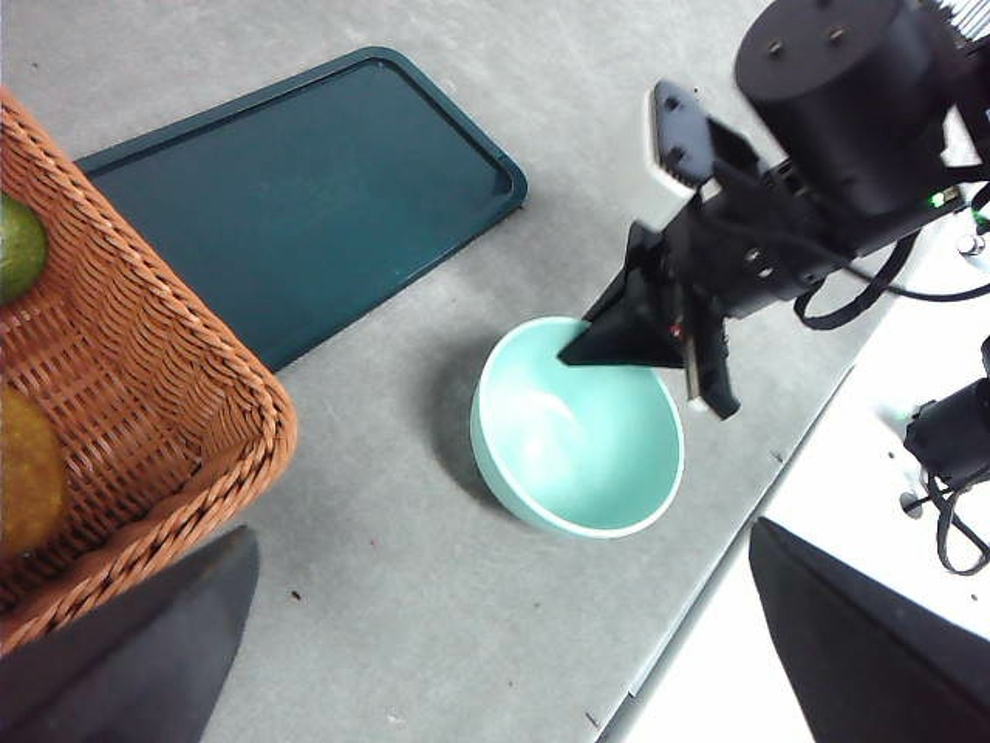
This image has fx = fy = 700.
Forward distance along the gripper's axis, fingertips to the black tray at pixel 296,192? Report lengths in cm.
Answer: 34.1 cm.
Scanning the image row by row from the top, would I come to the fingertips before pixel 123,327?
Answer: No.
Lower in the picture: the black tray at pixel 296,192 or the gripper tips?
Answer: The gripper tips.
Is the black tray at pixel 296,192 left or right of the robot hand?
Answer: Left.
